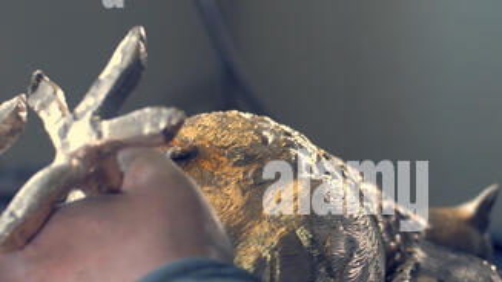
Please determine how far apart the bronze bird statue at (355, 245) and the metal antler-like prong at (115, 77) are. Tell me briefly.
The distance is about 8 in.

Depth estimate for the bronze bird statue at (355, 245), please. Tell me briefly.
It's about 29 in away.

